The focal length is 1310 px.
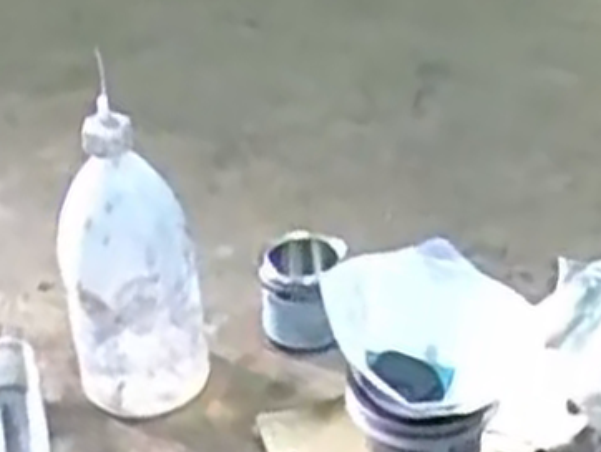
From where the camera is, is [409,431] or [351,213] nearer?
[409,431]

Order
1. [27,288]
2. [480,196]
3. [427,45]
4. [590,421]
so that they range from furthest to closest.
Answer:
[427,45] > [480,196] > [27,288] > [590,421]

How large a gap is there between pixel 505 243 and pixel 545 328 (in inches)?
4.19

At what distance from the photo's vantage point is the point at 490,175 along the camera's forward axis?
1.284 m

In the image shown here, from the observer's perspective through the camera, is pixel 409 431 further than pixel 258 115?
No

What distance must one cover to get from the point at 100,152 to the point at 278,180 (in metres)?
0.328

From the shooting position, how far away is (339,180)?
119.7 centimetres

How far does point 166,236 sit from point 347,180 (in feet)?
1.033

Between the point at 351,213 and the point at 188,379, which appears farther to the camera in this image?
the point at 351,213

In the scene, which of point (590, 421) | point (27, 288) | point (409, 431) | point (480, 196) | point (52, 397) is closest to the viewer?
point (409, 431)

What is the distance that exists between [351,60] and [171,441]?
614mm

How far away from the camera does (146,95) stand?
1396mm

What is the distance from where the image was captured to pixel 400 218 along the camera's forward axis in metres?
1.211

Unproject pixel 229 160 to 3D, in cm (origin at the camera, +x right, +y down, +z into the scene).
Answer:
(-6.5, -6.1, 120.8)

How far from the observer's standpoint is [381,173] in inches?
48.19

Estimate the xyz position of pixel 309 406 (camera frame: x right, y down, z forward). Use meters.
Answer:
(0.007, 0.133, 0.976)

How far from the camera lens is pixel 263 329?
1.055m

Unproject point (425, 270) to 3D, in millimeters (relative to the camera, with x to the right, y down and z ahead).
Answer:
(76, 27, 799)

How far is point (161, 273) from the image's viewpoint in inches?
36.03

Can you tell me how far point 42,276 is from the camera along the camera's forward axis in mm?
1139

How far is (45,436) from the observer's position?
938 mm

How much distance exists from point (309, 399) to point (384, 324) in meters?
0.194

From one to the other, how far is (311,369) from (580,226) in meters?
0.318
